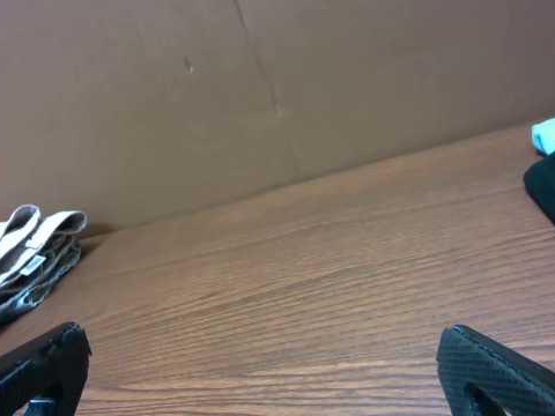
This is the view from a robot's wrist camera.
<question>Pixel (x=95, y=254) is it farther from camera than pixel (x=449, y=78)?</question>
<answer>yes</answer>
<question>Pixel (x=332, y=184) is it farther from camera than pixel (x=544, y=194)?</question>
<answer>yes</answer>
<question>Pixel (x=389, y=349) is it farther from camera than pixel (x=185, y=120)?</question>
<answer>no</answer>
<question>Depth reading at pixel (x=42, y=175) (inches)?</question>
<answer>Maybe 27.5 inches.</answer>
